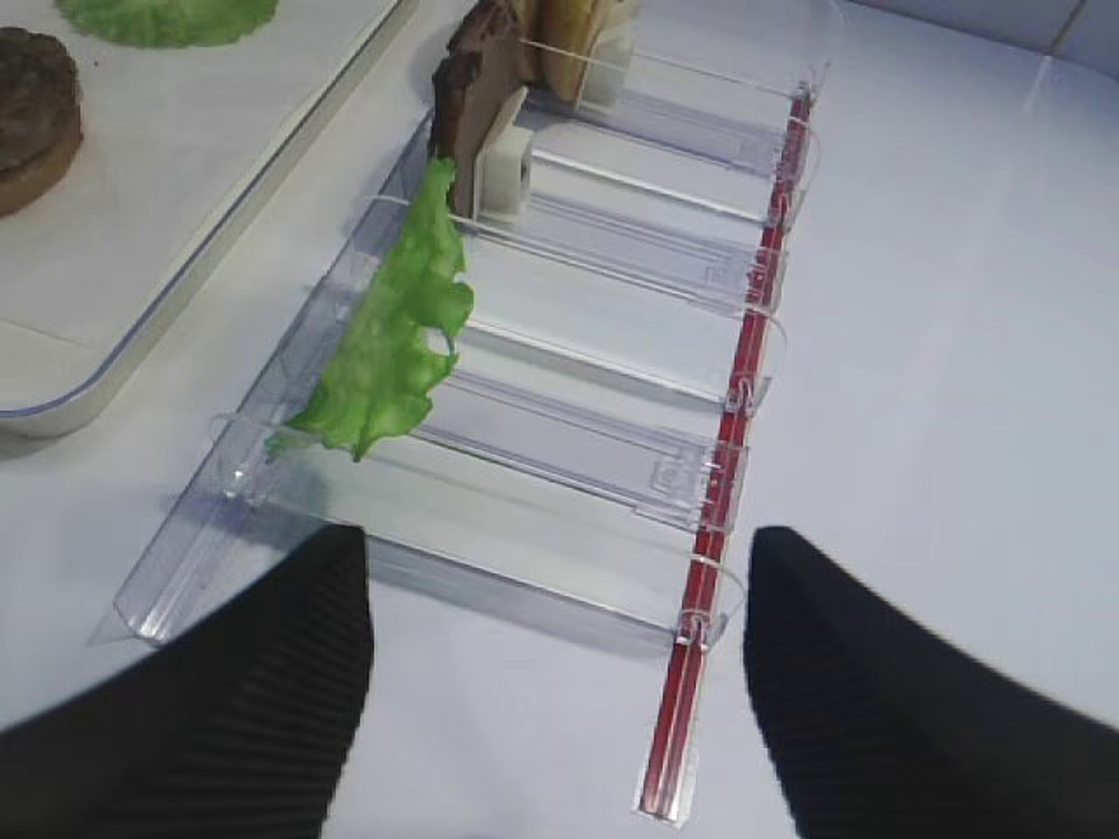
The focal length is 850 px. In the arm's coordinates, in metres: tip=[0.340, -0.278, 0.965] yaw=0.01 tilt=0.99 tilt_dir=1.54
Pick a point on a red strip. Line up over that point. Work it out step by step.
Red strip: pixel (658, 803)
Where the gripper would land: (515, 792)
Error right in the image ≈ 0.044 m
Error up in the image ≈ -0.001 m
Image right, in the arm's axes = (cos(yaw), sin(yaw)) = (cos(0.01), sin(0.01)) = (1.000, 0.010)
Image up, in the arm's axes = (-sin(yaw), cos(yaw)) = (-0.010, 1.000)
Move = error right × image right + error up × image up = 0.044 × (1.000, 0.010) + (-0.001) × (-0.010, 1.000) = (0.044, -0.001) m
Goal = tip + move = (0.340, -0.278) + (0.044, -0.001) = (0.384, -0.279) m
Length of the move = √(0.044² + (-0.001)²) = 0.044 m
Lined up to begin with (within 0.02 m)? 0.044 ≥ 0.02, so no
